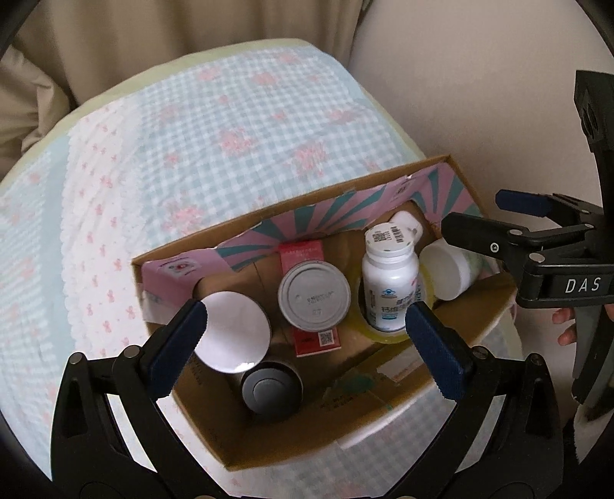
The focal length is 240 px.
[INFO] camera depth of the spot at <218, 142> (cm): 28.8
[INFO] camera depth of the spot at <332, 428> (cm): 12.3
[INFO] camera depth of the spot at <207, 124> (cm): 29.8
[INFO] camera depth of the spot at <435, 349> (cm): 7.7
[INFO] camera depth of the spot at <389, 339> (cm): 19.7
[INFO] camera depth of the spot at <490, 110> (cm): 30.8
